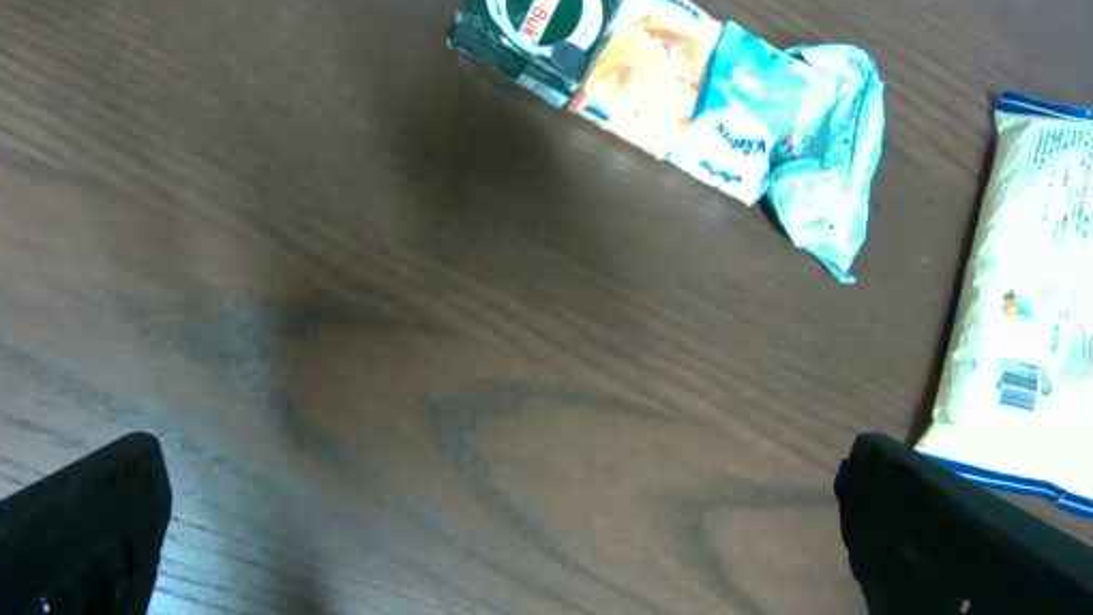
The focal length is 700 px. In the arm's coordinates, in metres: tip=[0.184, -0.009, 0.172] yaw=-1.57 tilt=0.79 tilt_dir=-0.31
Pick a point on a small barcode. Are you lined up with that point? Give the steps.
Small barcode: pixel (1019, 380)
Going straight down, the gripper lands at: (351, 448)
Error right in the image ~ 0.326 m
Error up in the image ~ 0.033 m
Image right, in the arm's axes = (cos(yaw), sin(yaw)) = (cos(-1.57), sin(-1.57)) = (0.001, -1.000)
Image up, in the arm's axes = (-sin(yaw), cos(yaw)) = (1.000, 0.001)
Move = error right * image right + error up * image up = 0.326 * (0.001, -1.000) + 0.033 * (1.000, 0.001) = (0.033, -0.326) m
Goal = tip + move = (0.184, -0.009) + (0.033, -0.326) = (0.217, -0.335) m
Distance to move = sqrt(0.033**2 + (-0.326)**2) = 0.328 m
Lined up (within 0.02 m)? 0.328 >= 0.02, so no
